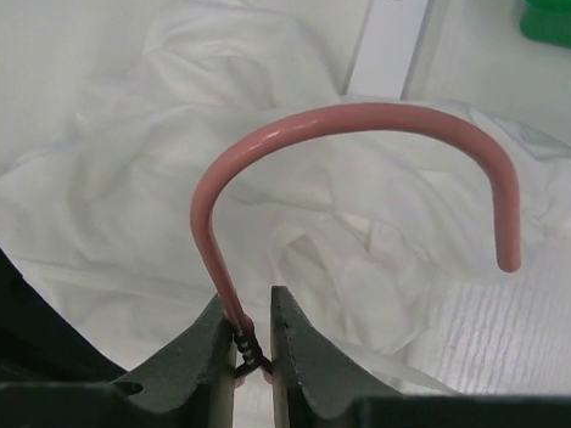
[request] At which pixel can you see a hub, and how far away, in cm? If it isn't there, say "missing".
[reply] missing
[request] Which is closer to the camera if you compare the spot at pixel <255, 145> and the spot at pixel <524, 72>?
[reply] The spot at pixel <255, 145>.
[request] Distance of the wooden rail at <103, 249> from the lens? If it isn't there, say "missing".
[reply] missing
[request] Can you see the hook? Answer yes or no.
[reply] yes
